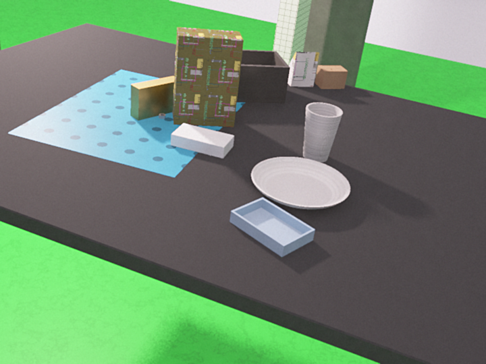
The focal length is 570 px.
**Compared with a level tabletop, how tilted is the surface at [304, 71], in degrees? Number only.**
90

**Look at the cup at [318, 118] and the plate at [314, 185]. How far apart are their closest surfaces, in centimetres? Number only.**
3

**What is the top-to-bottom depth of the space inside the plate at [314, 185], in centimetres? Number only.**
2

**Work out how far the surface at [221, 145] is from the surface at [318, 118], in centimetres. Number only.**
18

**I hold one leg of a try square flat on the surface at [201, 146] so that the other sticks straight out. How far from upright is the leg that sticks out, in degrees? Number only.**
90

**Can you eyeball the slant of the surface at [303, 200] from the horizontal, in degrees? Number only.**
0

